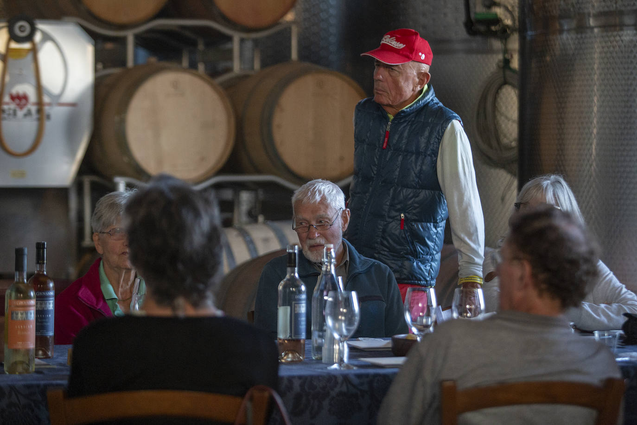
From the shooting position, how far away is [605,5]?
7.51 metres

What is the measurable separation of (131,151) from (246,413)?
594 centimetres

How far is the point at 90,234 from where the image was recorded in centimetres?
914

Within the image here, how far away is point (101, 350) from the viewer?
2937 millimetres

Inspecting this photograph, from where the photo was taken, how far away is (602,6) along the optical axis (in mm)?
7516

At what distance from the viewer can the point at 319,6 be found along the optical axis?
34.2 feet

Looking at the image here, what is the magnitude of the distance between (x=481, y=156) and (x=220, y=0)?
192 centimetres

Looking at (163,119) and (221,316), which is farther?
(163,119)

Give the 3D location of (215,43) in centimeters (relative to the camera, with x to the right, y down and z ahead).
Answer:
(-70, -116, 1039)

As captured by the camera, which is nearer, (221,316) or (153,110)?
(221,316)

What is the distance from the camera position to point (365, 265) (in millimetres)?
5497

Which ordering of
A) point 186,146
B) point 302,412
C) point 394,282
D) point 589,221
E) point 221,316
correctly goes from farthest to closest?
point 186,146 → point 589,221 → point 394,282 → point 302,412 → point 221,316

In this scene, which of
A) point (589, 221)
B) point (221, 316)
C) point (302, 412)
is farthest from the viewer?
point (589, 221)

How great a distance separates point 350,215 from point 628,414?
2.59 metres

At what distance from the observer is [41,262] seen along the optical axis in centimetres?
410

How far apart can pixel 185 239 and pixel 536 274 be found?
2.49ft

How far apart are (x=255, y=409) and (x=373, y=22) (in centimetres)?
731

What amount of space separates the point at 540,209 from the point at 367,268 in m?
2.25

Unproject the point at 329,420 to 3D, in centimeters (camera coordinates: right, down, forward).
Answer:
(3, 50, 364)

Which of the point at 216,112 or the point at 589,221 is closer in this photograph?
the point at 589,221

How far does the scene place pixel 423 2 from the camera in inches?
385

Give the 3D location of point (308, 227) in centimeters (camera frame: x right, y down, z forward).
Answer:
(-4, 5, 548)

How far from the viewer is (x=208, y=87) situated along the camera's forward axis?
910 cm
